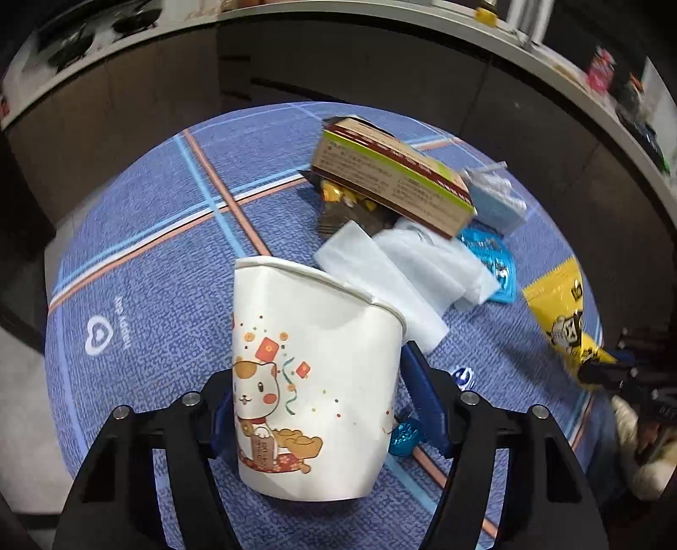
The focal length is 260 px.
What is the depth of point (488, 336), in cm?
15.1
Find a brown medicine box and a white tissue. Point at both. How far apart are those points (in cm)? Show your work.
Brown medicine box: pixel (356, 155), depth ≈ 14.3 cm
White tissue: pixel (349, 257), depth ≈ 14.9 cm
Gap across the image ≈ 6.2 cm
Depth gap = 14.9 - 14.3 = 0.6 cm
Distance = sqrt(gap across the image^2 + depth gap^2) = sqrt(6.2^2 + 0.6^2) = 6.2 cm
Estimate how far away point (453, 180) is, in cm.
16.6
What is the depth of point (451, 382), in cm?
8.6
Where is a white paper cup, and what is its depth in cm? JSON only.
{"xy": [316, 346], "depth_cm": 8.4}
